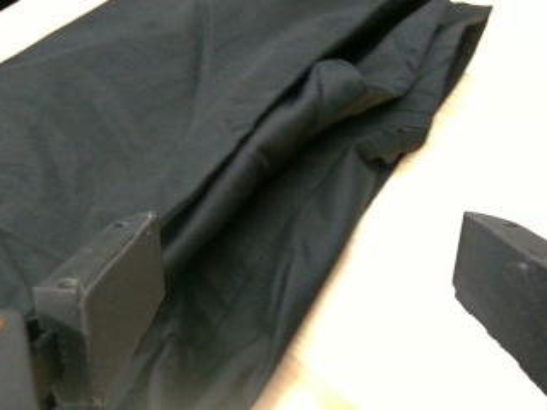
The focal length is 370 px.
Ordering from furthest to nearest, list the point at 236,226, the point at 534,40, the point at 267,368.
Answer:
the point at 534,40 → the point at 236,226 → the point at 267,368

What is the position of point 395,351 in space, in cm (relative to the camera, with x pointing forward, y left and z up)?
(14.6, -4.8, -5.8)

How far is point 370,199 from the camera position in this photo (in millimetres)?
184

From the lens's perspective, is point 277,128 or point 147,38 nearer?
point 277,128

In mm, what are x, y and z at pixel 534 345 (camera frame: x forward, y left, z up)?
(68, -48, -26)

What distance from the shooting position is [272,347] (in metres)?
0.14

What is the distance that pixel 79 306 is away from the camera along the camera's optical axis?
0.06 meters

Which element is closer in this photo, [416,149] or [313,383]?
[313,383]

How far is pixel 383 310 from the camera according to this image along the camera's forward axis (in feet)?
0.51

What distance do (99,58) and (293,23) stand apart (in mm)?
93

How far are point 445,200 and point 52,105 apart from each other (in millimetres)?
188

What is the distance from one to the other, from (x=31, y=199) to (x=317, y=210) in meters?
0.12

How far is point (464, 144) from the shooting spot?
7.60 inches

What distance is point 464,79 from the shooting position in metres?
0.22

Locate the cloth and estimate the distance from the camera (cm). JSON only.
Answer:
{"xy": [171, 128], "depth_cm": 16.8}

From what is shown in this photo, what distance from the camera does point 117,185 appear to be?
0.516ft

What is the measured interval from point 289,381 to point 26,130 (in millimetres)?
155

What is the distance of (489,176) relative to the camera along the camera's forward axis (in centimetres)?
18.1
